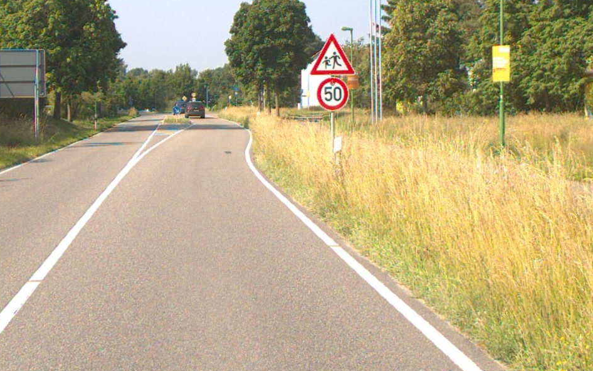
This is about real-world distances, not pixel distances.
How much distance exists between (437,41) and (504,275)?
5393 centimetres

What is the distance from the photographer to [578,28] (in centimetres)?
5163

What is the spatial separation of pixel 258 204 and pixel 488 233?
8.76 metres

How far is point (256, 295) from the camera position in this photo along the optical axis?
831cm

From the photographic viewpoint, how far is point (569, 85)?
5108 cm

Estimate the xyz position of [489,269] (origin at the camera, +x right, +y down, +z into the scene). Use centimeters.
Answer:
(136, 56, 737)

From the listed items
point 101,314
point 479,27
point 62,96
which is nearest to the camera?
point 101,314

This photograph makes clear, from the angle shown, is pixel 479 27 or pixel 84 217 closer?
pixel 84 217

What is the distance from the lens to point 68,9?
6425 centimetres

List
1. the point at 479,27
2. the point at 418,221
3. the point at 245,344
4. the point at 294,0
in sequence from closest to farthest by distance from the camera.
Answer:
the point at 245,344 < the point at 418,221 < the point at 479,27 < the point at 294,0

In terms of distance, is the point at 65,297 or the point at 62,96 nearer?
the point at 65,297

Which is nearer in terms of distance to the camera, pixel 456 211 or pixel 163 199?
pixel 456 211

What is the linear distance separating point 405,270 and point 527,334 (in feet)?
9.76

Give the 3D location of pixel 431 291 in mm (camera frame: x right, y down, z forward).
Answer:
(1089, 818, 8474)

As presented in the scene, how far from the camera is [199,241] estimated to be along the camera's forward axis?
11.3 metres

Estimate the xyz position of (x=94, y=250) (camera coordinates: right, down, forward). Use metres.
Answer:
(-2.11, 0.65, 10.49)

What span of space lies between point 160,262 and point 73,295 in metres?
1.80

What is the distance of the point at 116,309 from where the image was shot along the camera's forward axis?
759cm

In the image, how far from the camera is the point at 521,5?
54.1 metres

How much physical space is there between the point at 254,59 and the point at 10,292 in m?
69.8

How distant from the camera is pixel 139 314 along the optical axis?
24.4 feet

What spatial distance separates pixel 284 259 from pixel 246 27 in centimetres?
6791

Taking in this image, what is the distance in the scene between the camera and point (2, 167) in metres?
25.7
